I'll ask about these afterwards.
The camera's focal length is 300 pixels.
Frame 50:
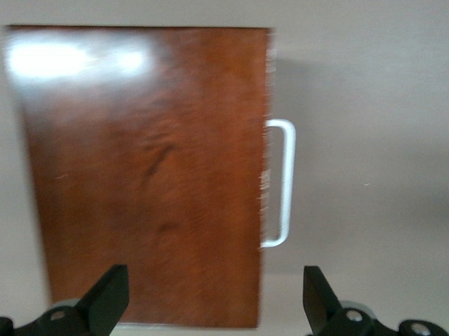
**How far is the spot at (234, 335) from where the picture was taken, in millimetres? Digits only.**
620

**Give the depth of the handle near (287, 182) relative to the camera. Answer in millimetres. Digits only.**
534

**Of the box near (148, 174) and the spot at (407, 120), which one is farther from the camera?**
spot at (407, 120)

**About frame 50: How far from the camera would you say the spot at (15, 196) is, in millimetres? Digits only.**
563

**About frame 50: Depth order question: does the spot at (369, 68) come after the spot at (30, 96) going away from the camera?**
Yes.

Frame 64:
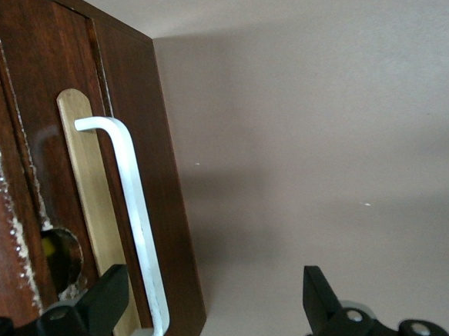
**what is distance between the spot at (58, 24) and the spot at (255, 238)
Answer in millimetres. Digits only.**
273

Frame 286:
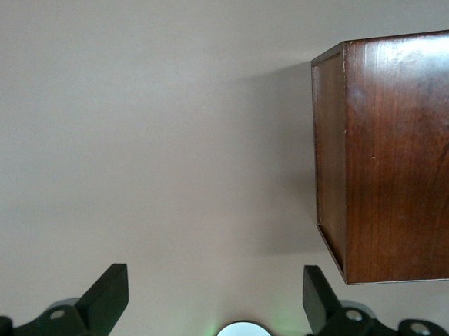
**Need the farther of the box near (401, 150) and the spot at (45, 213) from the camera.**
spot at (45, 213)

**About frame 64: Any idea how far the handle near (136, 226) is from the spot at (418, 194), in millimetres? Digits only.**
274

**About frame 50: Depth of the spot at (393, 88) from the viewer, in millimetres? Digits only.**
490

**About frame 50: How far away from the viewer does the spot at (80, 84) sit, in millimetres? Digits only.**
300

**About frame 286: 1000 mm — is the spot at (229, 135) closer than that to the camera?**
Yes.

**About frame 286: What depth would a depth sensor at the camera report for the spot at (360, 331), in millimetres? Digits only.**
95

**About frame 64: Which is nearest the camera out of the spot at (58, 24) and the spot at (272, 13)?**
spot at (58, 24)

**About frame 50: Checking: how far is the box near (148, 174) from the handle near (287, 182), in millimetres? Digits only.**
291

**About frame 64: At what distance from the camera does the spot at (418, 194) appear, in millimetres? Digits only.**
297

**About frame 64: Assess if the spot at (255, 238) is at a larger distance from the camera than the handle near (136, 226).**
Yes.

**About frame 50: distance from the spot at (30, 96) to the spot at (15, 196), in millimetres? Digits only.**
347

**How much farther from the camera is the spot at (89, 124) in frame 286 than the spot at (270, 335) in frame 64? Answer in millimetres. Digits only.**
272

